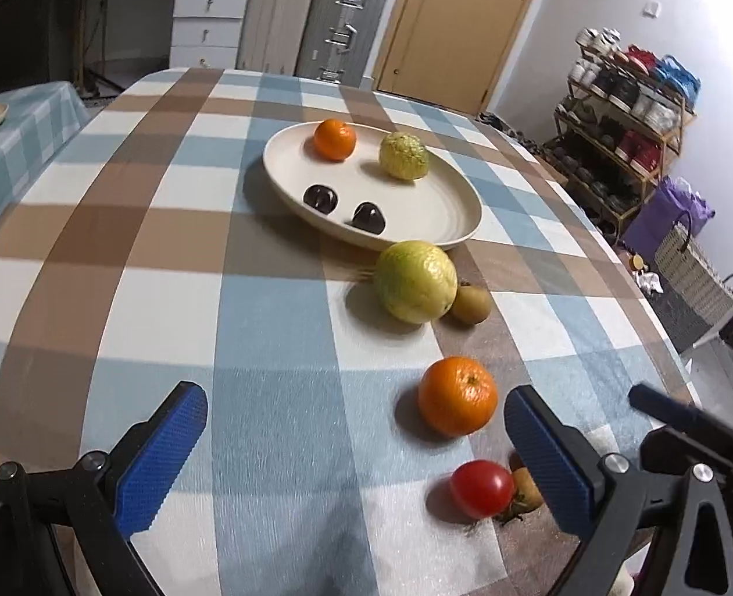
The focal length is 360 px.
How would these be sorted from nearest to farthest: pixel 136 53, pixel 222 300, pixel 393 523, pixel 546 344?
1. pixel 393 523
2. pixel 222 300
3. pixel 546 344
4. pixel 136 53

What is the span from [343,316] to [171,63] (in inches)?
73.72

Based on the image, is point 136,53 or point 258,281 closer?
point 258,281

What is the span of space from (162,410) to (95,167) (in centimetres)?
28.7

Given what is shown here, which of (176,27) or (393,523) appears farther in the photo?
(176,27)

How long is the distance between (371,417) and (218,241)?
0.152m

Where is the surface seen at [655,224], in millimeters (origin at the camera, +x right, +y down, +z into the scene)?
(1210, -285, 1101)

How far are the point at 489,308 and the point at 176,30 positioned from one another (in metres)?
1.883

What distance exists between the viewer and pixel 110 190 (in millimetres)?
228

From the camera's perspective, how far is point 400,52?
2029 millimetres

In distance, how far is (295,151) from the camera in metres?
0.318

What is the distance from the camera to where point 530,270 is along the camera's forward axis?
31.7 centimetres

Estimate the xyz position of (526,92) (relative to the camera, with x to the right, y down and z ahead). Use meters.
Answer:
(1.203, -1.491, 2.131)

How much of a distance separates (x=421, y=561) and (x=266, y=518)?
0.242ft

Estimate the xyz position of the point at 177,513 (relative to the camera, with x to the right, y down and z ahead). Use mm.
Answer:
(-79, 94, 117)

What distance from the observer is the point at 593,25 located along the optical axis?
55.89 inches

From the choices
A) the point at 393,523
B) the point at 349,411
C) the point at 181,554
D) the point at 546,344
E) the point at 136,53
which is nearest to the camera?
the point at 181,554

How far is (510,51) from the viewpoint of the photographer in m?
2.099

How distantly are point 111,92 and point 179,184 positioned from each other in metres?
1.897

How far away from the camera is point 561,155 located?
1600 mm

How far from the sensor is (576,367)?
0.248 meters

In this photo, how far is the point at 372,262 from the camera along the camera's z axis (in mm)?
259

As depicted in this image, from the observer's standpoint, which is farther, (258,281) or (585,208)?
(585,208)
